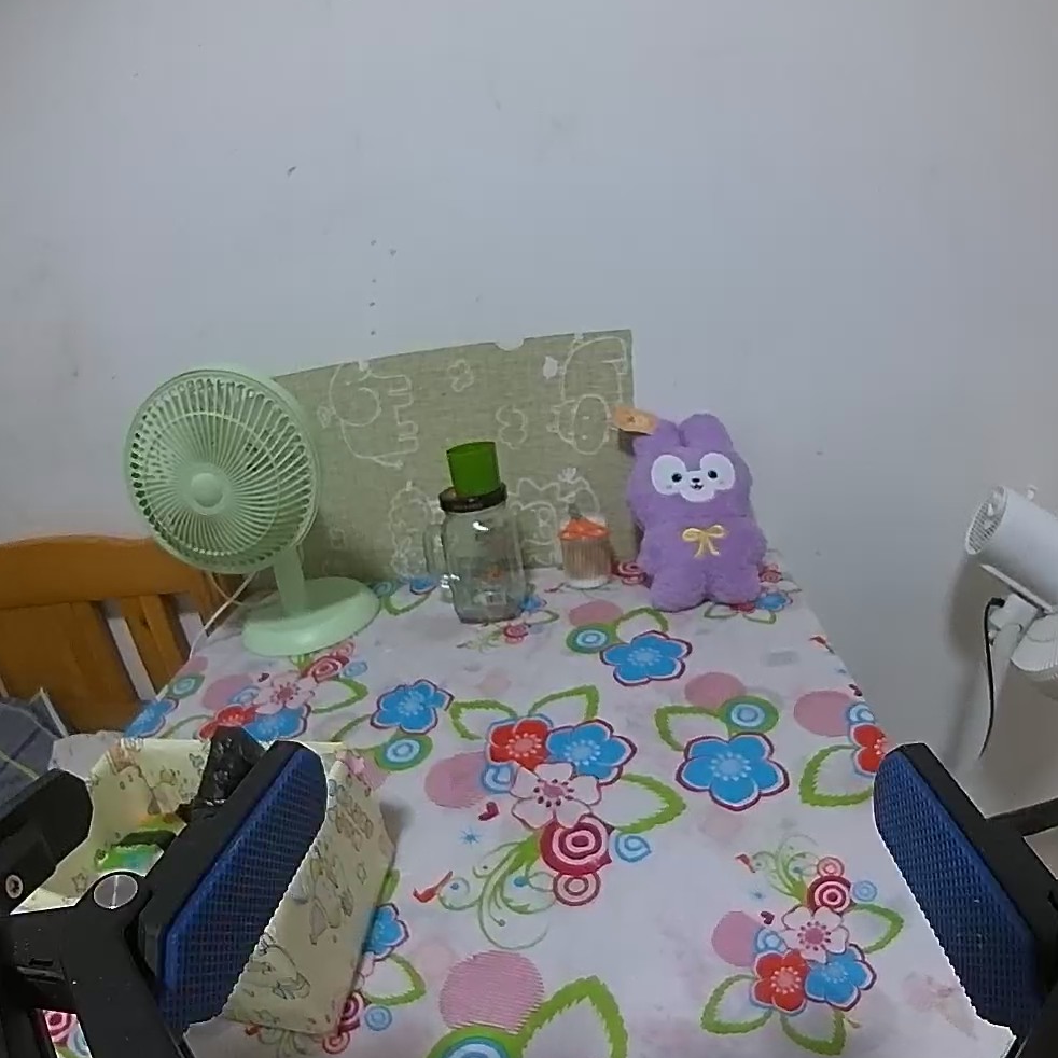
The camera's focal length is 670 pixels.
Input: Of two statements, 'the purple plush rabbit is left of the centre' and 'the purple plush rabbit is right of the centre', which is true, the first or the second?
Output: the second
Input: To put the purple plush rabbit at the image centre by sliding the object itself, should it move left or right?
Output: left
